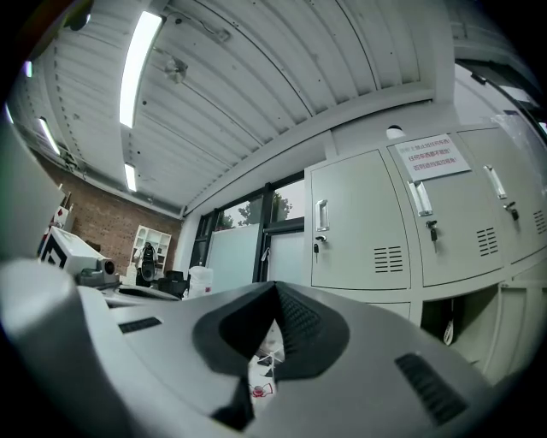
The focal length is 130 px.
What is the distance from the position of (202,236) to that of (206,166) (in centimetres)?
181.3

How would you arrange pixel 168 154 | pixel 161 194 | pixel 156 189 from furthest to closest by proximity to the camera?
pixel 161 194 > pixel 156 189 > pixel 168 154

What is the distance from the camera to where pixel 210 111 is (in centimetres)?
112.3

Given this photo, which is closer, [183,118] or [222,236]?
[183,118]

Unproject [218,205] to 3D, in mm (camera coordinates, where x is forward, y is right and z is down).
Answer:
(2832, -1325, -307)

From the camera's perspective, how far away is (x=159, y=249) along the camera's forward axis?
10.234 feet

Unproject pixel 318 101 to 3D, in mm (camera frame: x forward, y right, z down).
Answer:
(994, 427, -1179)

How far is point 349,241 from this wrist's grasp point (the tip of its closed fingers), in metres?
0.304

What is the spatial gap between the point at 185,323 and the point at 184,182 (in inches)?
129.41

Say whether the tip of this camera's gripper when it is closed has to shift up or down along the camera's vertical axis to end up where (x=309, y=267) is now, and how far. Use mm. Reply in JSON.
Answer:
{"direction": "down", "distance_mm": 95}

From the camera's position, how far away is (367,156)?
358 millimetres

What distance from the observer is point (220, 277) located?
205.6cm

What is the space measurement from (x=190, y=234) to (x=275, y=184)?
9.708 ft

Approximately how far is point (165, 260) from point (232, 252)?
3056 mm

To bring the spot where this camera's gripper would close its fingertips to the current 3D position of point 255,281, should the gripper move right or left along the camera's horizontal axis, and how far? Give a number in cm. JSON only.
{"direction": "left", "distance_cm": 21.7}

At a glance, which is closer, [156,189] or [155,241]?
[156,189]

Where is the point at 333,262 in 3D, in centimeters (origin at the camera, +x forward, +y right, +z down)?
(33.5, 16.3, 12.1)

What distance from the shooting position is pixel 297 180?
5.334ft

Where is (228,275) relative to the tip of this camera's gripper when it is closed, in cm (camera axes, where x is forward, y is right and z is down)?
(180.3, -74.7, 84.4)

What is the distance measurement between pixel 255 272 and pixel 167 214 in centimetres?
395.0

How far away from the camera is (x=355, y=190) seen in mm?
356

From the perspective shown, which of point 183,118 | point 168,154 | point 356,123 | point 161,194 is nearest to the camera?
point 356,123

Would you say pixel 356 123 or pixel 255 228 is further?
pixel 255 228

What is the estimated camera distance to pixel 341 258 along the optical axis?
0.325 m

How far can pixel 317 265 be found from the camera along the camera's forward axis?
1.187ft

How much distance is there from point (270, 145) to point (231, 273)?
192.5 cm

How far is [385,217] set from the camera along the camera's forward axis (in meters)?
0.278
